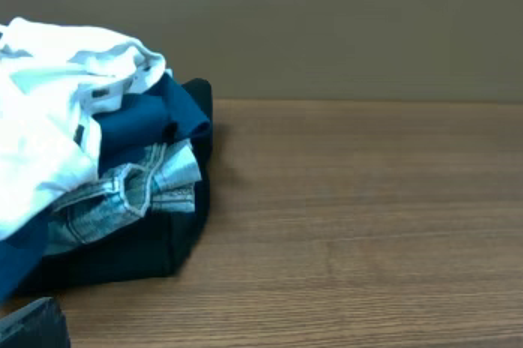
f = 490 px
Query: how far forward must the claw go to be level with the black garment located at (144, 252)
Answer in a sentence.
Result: The forward offset of the black garment located at (144, 252) from the gripper's fingertips along the approach axis is 19.7 cm.
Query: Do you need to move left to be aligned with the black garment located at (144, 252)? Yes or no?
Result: Yes
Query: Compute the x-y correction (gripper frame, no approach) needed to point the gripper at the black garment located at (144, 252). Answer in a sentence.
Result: In the tool frame, pointing the fingers straight at the black garment located at (144, 252) calls for a shift of 11.0 cm left and 13.6 cm down.
